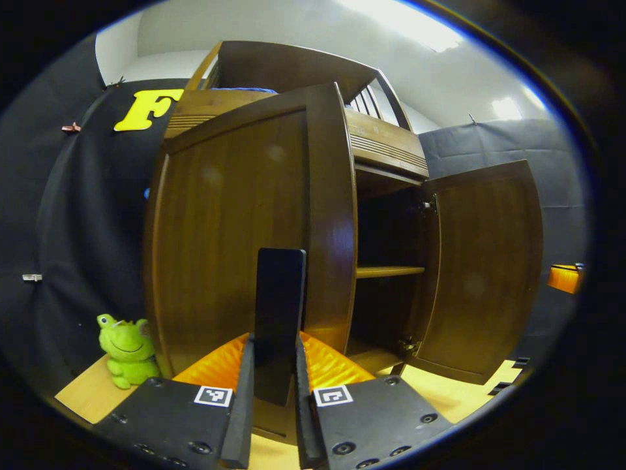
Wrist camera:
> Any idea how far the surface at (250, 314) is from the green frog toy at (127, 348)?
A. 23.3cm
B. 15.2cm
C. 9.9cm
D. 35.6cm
D. 35.6cm
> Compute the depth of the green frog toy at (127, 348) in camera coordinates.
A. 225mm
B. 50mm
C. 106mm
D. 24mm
A. 225mm
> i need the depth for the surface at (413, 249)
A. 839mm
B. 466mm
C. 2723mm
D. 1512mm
B. 466mm
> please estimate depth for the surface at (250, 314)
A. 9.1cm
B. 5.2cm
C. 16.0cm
C. 16.0cm
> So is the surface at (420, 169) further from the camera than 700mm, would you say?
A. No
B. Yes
A. No
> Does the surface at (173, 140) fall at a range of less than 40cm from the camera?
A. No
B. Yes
B. Yes
